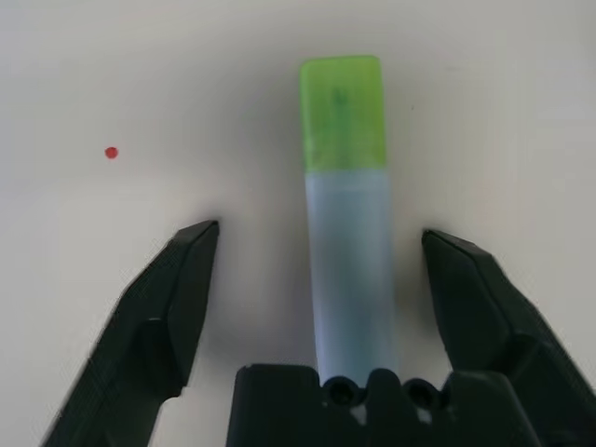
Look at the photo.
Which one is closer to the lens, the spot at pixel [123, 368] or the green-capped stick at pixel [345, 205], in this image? The spot at pixel [123, 368]
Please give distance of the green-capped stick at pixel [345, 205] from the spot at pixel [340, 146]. Approx. 0.7 in
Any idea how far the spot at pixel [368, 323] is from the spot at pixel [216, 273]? Approx. 2.0 in
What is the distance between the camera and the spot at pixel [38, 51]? Approx. 5.0 in
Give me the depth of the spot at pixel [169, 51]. Approx. 4.9 in
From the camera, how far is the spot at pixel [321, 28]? Approx. 4.7 in
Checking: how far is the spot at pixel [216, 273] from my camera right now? Approx. 4.8 in
